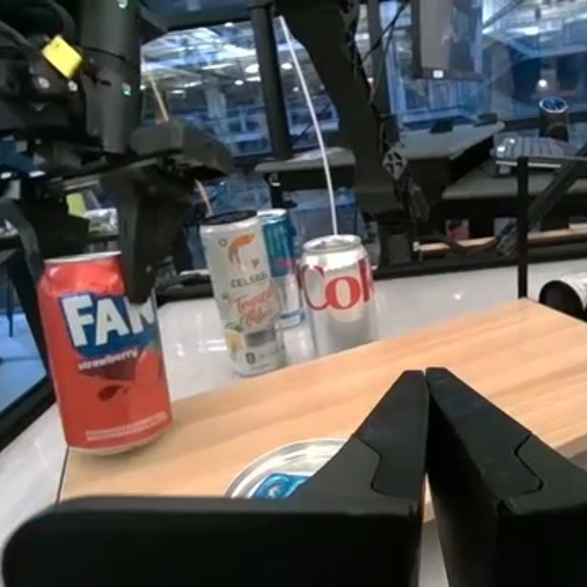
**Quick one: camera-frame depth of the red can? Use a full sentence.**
The camera sees the red can at a depth of 31.5 centimeters.

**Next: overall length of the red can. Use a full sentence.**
From one end to the other, the red can is roughly 12.4 centimeters.

